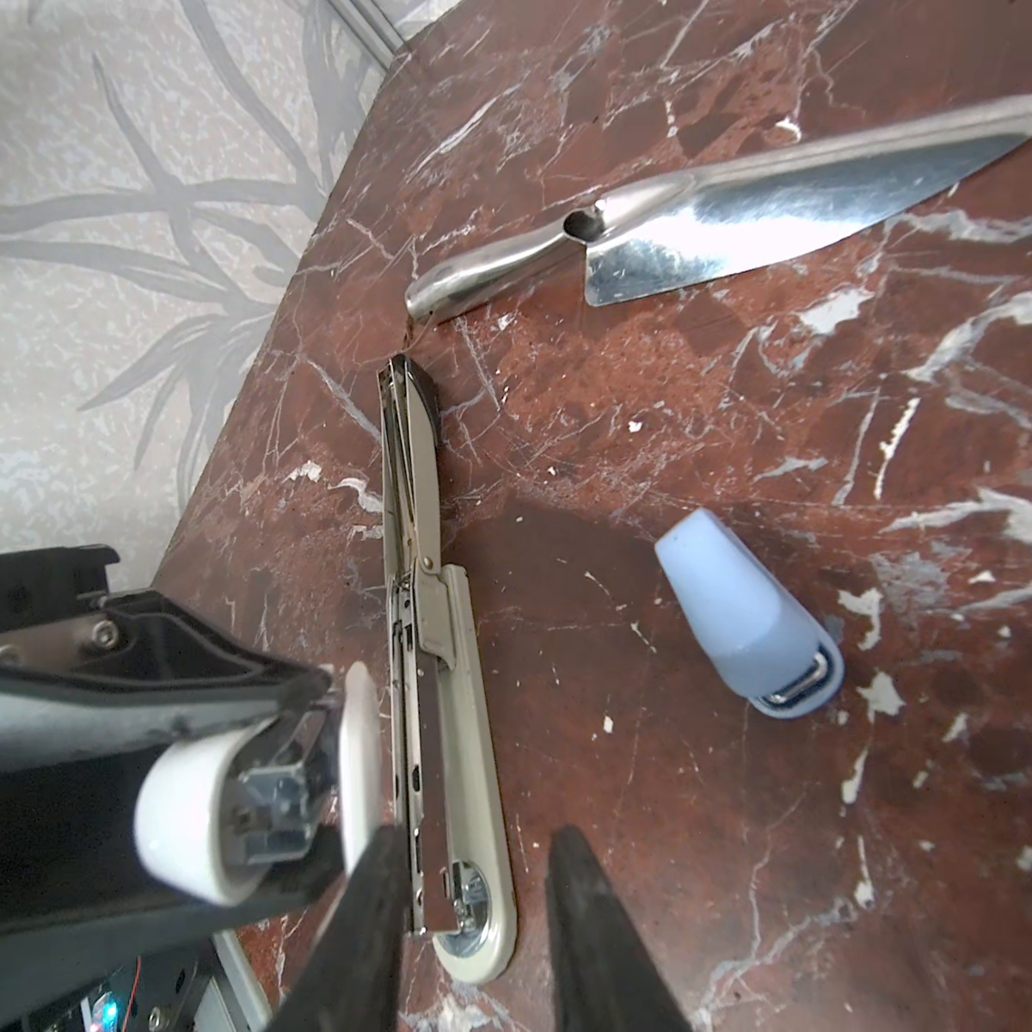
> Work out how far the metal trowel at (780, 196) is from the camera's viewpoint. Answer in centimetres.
About 22.3 centimetres
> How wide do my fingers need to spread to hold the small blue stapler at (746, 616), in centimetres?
About 2.6 centimetres
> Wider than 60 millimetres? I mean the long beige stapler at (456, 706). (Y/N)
N
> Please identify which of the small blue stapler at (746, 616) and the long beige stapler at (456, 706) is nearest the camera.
The small blue stapler
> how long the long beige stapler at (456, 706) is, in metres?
About 0.280 metres
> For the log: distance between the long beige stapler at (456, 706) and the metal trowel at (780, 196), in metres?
About 0.230 metres
